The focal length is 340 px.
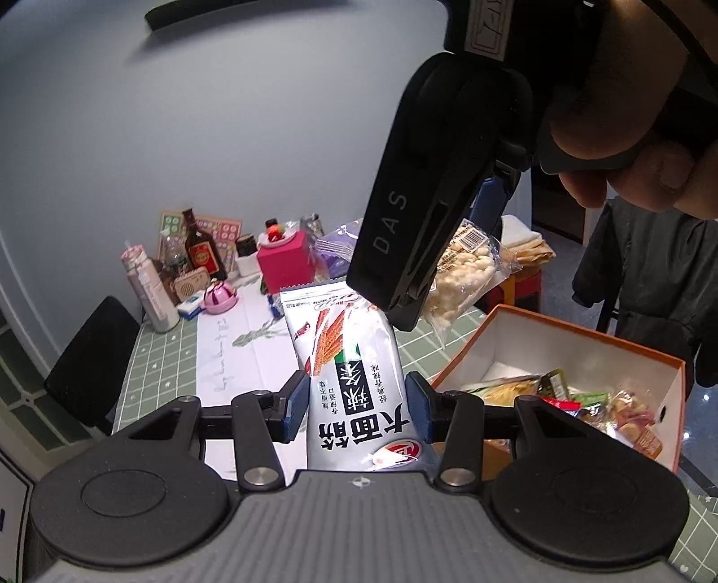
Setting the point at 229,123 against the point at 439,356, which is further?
the point at 229,123

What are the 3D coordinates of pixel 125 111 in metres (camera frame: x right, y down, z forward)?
(-0.701, -0.565, 0.694)

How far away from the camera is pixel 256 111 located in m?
0.863

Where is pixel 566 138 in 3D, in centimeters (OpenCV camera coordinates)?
(5.5, -4.3, 6.9)

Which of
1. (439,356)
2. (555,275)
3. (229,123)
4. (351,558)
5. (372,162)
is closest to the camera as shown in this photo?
(351,558)

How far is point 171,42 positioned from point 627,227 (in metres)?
1.341

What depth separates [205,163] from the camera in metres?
0.874

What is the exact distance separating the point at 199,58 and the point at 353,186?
0.682m

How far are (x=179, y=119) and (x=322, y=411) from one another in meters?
1.009

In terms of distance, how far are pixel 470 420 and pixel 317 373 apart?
0.090 meters

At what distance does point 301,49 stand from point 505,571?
1154 mm

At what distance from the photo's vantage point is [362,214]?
1.140 meters

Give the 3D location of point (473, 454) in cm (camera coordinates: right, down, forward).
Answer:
(2.6, 3.6, 6.9)

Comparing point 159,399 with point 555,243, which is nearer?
point 159,399

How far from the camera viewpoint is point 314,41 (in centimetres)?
81.6

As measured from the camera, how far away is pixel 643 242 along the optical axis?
0.535 meters

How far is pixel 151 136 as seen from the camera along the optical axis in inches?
30.14

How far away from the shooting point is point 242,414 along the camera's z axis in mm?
90

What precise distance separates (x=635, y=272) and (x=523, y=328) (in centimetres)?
39.7

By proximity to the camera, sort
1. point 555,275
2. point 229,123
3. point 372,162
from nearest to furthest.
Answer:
point 229,123
point 372,162
point 555,275

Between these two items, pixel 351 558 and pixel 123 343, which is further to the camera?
pixel 123 343

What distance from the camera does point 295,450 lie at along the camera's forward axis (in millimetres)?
443

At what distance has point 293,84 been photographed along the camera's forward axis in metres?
0.862
